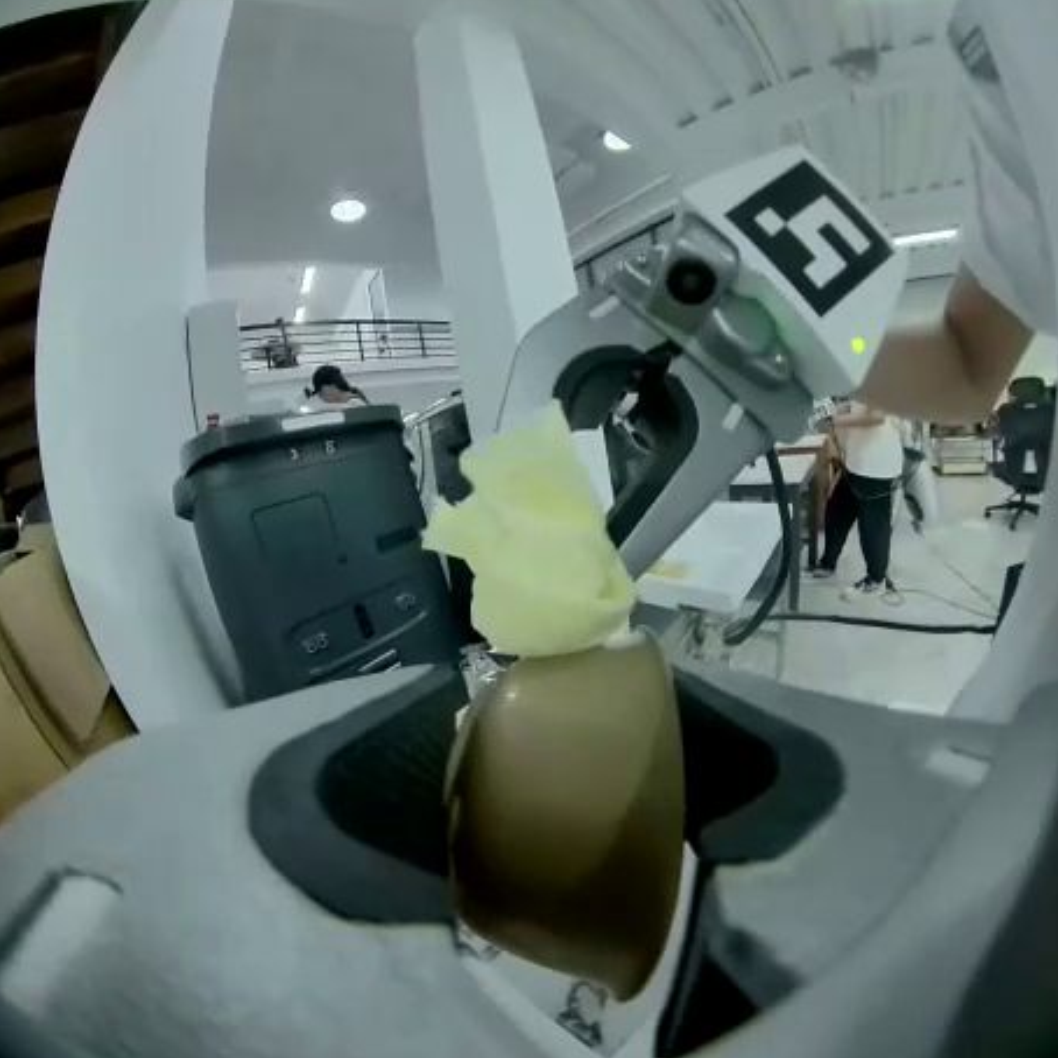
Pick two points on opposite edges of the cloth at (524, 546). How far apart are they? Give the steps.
True size ≈ 3.7 cm
Edge pixels: (471, 570), (603, 512)
Apparent size = sqrt((603 - 471)^2 + (570 - 512)^2) = 144 px
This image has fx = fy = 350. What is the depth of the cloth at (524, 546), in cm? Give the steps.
Depth = focal length * true size / apparent size = 350 * 3.7 / 144 = 9.0 cm
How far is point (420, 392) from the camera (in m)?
5.612
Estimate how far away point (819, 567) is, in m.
2.062
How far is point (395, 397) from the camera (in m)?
5.329
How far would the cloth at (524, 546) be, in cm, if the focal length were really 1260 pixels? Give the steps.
Depth = focal length * true size / apparent size = 1260 * 3.7 / 144 = 32.4 cm
